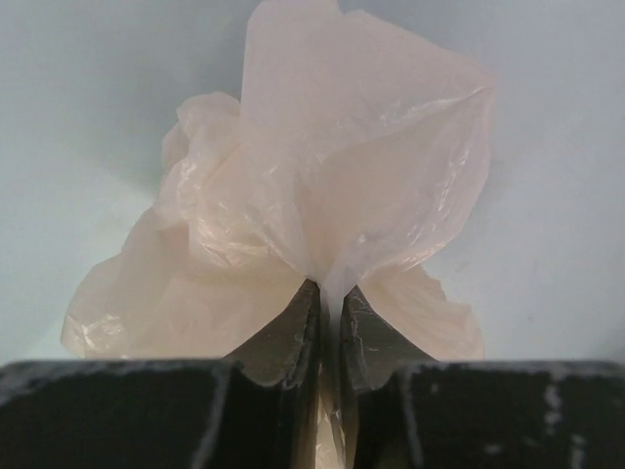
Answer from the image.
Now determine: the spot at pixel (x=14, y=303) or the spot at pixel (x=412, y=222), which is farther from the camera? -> the spot at pixel (x=14, y=303)
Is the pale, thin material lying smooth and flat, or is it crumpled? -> It is crumpled and bunched together in the middle.
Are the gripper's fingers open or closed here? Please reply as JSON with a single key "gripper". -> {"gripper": "closed"}
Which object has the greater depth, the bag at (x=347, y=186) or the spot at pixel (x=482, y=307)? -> the spot at pixel (x=482, y=307)
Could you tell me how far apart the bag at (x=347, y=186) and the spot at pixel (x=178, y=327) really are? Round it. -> 3 inches
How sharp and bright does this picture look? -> Slightly soft, with dim lighting
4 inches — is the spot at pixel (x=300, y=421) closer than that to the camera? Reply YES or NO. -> YES
